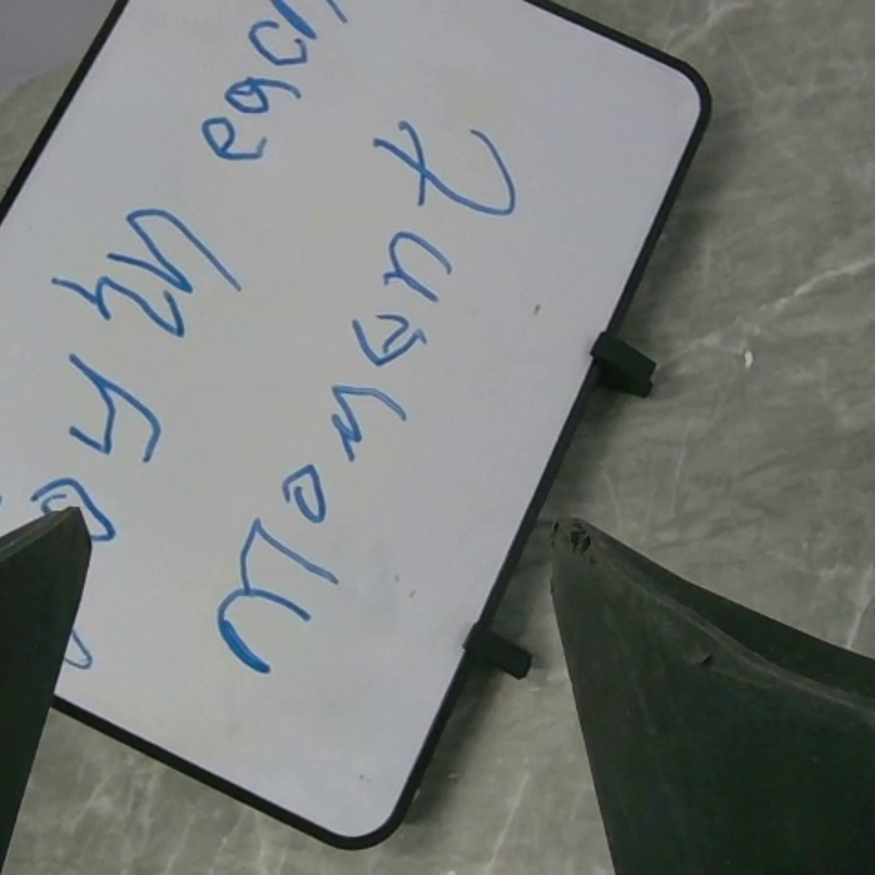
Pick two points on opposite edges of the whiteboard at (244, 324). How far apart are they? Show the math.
Real span ≈ 29.2 cm
Endpoints: (3, 206), (544, 472)
Span in the image = √((544 - 3)² + (472 - 206)²) = 603 px
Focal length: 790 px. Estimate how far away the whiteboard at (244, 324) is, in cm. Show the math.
Depth = focal length · real span / span in the image = 790 · 29.2 / 603 = 38.3 cm
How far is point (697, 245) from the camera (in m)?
0.412
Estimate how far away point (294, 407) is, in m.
0.374
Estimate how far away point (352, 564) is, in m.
0.365
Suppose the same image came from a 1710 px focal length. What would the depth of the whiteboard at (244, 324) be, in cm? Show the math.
Depth = focal length · real span / span in the image = 1710 · 29.2 / 603 = 82.8 cm
